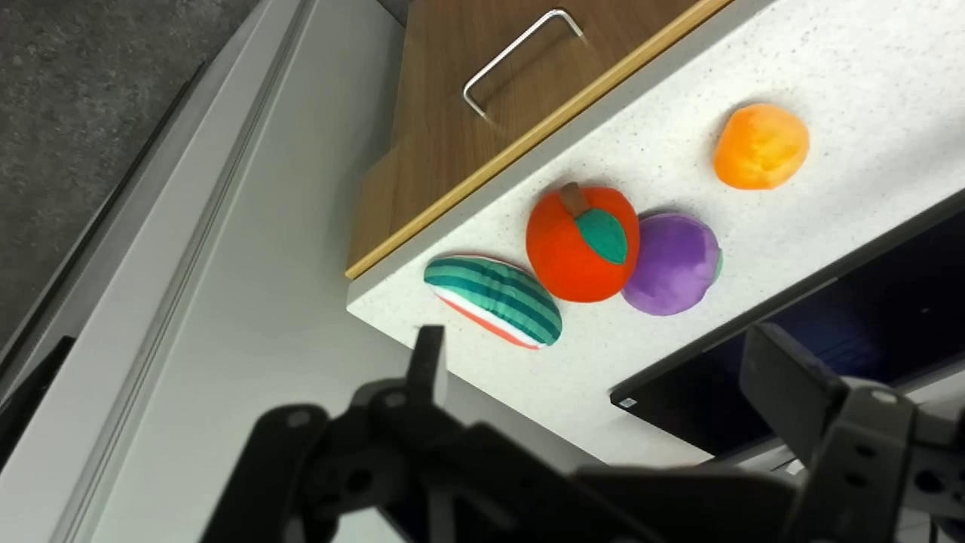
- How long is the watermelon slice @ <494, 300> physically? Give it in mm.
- 121 millimeters
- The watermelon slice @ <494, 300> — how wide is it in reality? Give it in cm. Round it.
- 6 centimeters
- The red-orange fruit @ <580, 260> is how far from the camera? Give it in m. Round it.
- 0.35 meters
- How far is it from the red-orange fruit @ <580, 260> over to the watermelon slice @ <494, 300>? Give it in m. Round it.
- 0.10 meters
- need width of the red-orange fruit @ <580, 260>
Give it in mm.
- 76 millimeters
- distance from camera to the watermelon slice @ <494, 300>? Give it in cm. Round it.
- 44 centimeters
